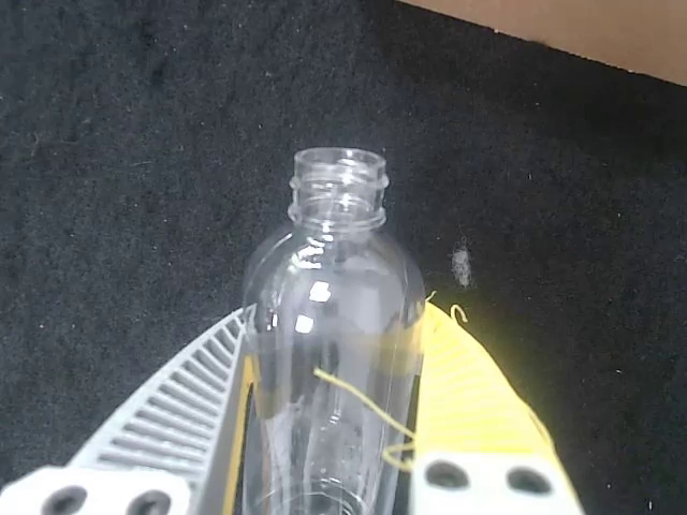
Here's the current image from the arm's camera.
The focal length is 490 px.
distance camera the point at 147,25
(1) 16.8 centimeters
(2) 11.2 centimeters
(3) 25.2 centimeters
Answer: 1
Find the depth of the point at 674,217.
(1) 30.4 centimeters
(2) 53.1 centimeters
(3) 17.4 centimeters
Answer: 3
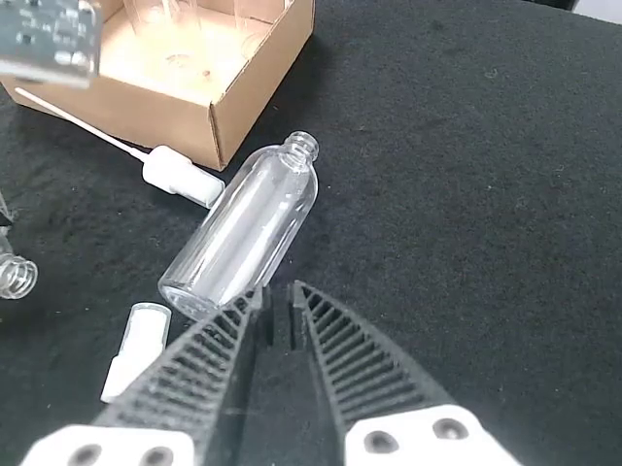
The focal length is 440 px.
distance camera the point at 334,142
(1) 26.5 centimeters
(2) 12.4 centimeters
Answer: 1
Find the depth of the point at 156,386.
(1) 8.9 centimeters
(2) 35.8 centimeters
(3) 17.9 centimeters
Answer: 1
